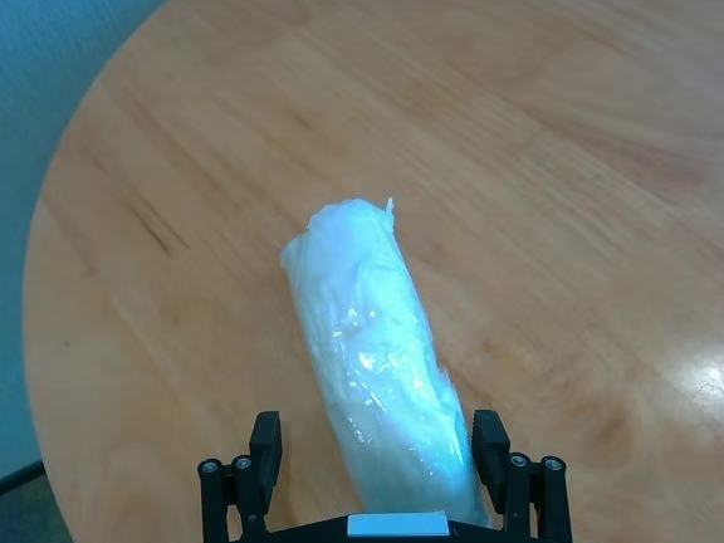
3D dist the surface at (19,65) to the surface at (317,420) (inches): 15
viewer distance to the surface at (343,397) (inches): 6
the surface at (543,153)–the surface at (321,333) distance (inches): 6
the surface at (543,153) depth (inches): 10
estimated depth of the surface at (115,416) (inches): 8
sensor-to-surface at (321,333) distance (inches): 6
